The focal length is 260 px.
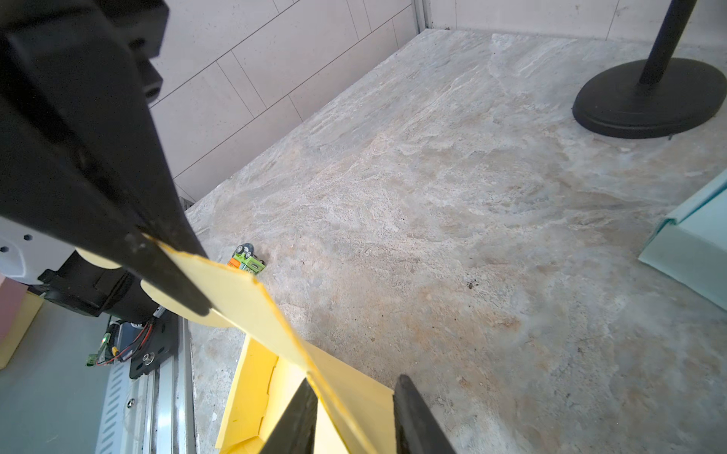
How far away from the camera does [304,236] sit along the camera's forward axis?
15.11 inches

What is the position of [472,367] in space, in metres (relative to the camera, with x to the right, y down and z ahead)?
(0.092, 0.112, 0.215)

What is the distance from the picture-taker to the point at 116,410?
307 mm

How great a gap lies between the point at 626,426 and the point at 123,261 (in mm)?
283

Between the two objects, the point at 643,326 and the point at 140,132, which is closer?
the point at 140,132

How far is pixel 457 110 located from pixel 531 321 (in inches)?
12.83

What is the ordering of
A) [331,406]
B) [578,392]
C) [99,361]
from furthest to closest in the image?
[99,361], [578,392], [331,406]

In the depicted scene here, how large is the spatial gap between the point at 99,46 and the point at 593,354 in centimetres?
29.9

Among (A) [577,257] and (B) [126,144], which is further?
(A) [577,257]

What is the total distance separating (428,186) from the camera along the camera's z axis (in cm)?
35.5

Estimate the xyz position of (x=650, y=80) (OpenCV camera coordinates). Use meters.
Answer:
(0.300, -0.143, 0.299)

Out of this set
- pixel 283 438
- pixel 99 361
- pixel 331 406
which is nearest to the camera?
pixel 283 438

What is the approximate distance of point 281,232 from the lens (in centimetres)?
40.8

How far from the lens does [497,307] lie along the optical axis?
9.34 inches

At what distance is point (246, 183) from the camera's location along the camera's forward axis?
546mm

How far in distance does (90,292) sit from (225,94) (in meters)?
0.45

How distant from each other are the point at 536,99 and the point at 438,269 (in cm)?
28.0

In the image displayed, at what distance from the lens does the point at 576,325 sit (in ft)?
0.69

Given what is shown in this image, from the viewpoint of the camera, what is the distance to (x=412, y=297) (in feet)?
0.88

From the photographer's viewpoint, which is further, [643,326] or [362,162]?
[362,162]

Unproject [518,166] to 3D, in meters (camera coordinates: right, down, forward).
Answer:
(0.185, -0.066, 0.323)

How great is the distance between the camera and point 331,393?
0.08 metres

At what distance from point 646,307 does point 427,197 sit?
21.3cm
